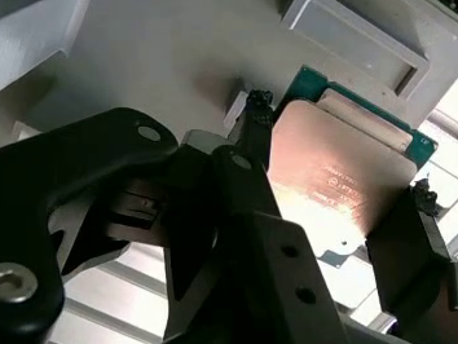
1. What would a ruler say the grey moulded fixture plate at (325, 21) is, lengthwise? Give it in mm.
57
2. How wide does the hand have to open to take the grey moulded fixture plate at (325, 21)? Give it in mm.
17
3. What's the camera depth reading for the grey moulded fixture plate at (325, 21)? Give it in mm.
189
